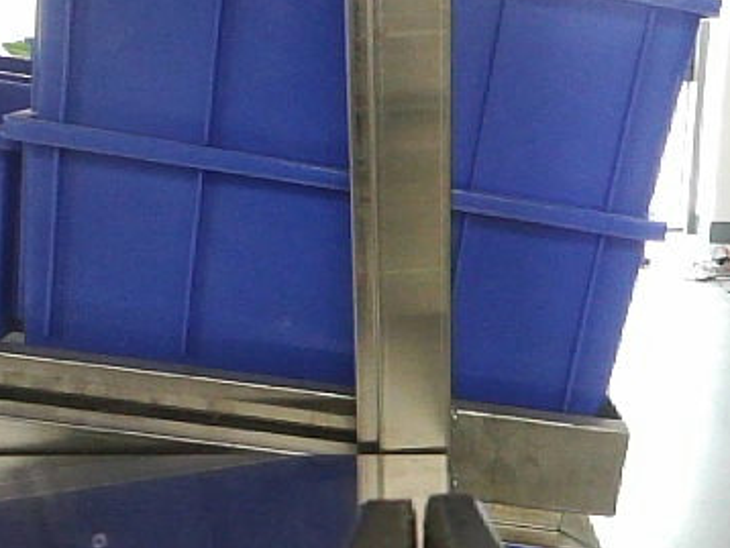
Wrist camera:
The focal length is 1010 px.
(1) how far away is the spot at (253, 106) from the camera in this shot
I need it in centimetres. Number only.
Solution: 72.4
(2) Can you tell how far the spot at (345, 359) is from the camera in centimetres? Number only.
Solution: 76.5
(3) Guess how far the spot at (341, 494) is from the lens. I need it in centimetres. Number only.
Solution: 62.0
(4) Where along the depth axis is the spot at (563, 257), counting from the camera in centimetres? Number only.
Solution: 75.2
